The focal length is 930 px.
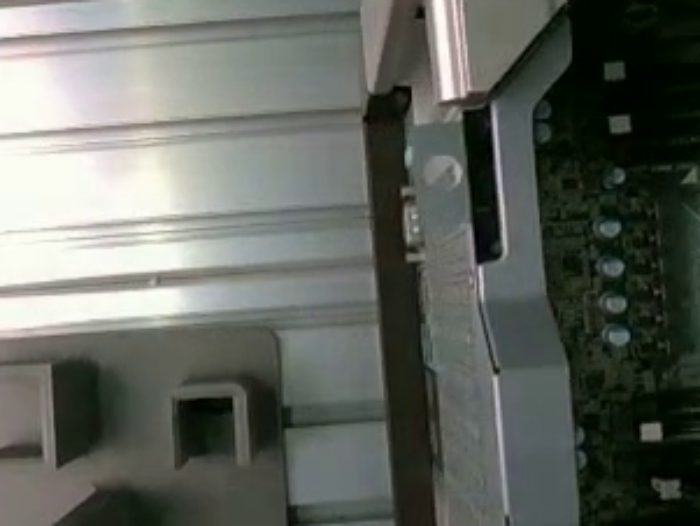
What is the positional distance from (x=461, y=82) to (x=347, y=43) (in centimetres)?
17.1

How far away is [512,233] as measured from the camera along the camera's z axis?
0.220 meters

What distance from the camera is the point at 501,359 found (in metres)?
0.206

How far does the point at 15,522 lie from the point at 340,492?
13.0 centimetres

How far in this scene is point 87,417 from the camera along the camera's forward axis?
35.9 cm

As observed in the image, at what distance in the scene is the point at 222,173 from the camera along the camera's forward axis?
0.373 metres

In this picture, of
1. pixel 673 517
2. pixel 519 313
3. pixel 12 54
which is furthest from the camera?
pixel 12 54

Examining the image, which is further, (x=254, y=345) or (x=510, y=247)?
(x=254, y=345)

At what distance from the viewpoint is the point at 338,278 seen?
0.372 meters

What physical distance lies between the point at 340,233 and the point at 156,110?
90mm

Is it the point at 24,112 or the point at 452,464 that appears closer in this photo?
the point at 452,464

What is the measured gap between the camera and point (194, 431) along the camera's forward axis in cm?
34.6

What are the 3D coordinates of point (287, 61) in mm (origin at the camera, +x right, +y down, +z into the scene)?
(-26, -81, 375)

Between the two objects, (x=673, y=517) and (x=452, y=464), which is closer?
(x=452, y=464)

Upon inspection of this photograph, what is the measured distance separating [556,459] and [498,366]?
0.024 m

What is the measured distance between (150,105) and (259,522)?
17.3 centimetres

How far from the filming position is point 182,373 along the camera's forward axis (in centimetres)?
36.5

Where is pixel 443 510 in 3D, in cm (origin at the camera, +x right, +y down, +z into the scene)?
(3.3, 8.9, 33.0)

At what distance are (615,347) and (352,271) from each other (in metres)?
0.106

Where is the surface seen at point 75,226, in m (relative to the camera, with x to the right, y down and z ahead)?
(-0.111, -0.014, 0.371)

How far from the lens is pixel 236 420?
0.328m

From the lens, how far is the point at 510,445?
0.203 m

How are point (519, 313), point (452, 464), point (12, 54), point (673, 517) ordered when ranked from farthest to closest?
point (12, 54) → point (673, 517) → point (452, 464) → point (519, 313)
